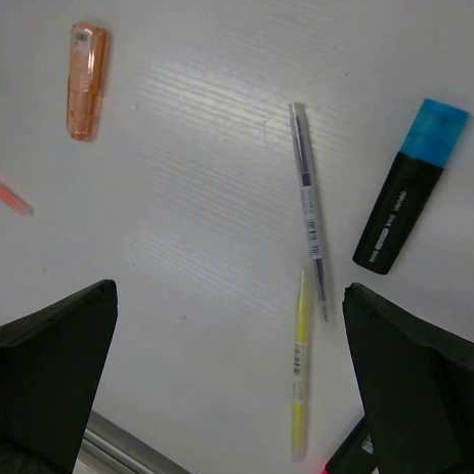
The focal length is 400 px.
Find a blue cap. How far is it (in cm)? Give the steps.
Pixel: (438, 124)
Edges: (421, 159), (448, 105)
Size in the image = √((448 − 421)² + (159 − 105)²) = 60 px
Actual size ≈ 3.2 cm
Depth = focal length × actual size / size in the image = 400 × 3.2 / 60 = 21.3 cm
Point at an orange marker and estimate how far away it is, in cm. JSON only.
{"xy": [8, 198], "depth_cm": 36.4}
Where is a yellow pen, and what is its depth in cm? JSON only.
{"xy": [304, 308], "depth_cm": 28.2}
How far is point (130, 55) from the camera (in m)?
0.294
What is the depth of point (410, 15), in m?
0.227
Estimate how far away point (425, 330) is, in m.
0.096
